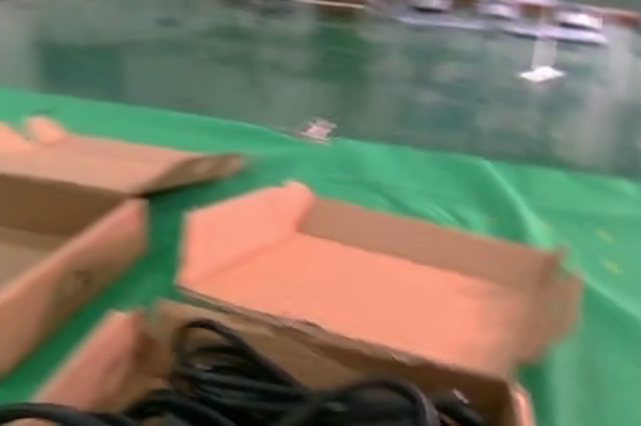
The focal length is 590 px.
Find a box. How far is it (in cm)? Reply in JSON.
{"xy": [404, 285], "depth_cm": 47.5}
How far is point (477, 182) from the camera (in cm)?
66.3
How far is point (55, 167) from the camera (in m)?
0.622
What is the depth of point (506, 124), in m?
3.267
